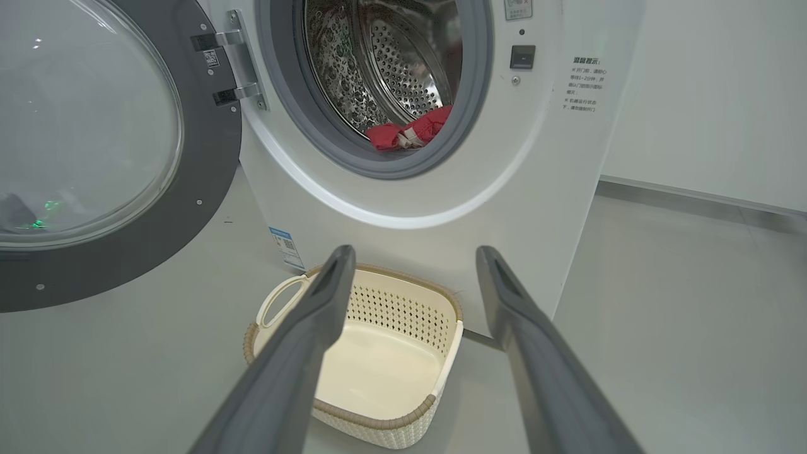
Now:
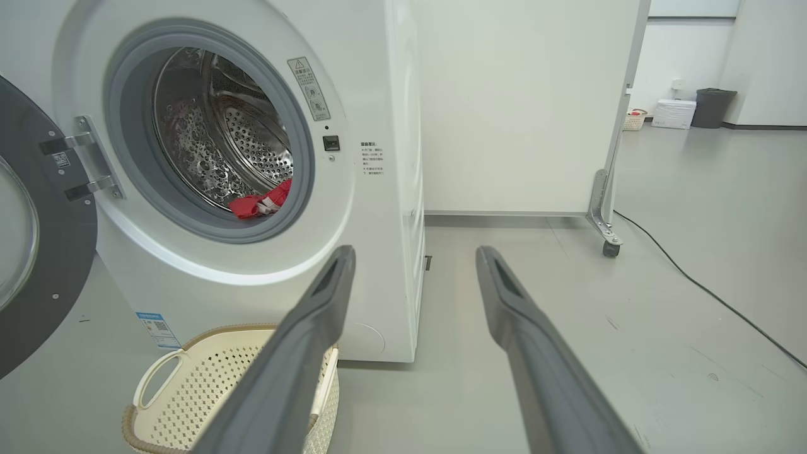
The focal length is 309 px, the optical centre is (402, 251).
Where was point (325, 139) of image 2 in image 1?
[515, 50]
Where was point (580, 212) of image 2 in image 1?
[796, 211]
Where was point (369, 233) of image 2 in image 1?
[539, 192]
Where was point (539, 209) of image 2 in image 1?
[739, 194]
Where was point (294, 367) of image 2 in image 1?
on the gripper
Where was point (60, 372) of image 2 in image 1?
[202, 266]
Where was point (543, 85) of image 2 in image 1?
out of view
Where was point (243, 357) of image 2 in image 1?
[357, 296]
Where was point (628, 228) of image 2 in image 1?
out of view
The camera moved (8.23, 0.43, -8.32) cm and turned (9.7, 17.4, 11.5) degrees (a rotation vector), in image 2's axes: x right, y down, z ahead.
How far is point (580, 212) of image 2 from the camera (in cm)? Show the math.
In image 1: (796, 211)
Lens distortion: too large to triangulate
Depth by eye ≈ 103.2 cm
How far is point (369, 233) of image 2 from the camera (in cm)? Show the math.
In image 1: (539, 192)
Lens distortion: small
With the camera's turn undone = (539, 192) rotated by (-9.7, -17.4, -11.5) degrees = (428, 233)
Parallax in x = 428 - 369 = 59 px
Pixels from centre = 428 - 402 = 26 px
Depth = (focal length × move right - pixels from centre × move ahead) / parallax = (309 × 8.23 - 26 × (-8.32)) / 59 = (2543.07 - (-216.32)) / 59 = 2759.39 / 59 = 46.8 cm
